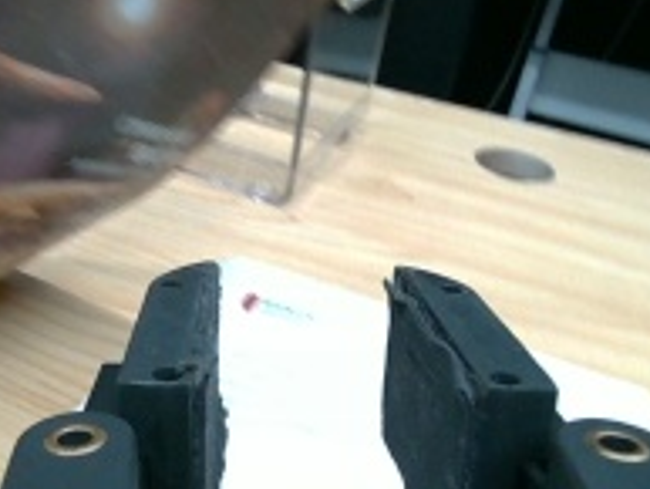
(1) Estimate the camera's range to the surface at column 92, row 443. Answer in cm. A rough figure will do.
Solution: That's 7 cm.
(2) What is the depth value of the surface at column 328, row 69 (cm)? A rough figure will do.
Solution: The camera is 38 cm from the surface at column 328, row 69.
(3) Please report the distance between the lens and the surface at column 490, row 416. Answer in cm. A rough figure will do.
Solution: About 8 cm from the camera.
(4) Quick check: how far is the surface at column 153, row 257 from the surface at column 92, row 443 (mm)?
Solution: About 264 mm.
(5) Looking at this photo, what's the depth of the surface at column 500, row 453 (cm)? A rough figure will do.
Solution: Depth: 8 cm.
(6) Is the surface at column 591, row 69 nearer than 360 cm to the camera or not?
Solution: Yes
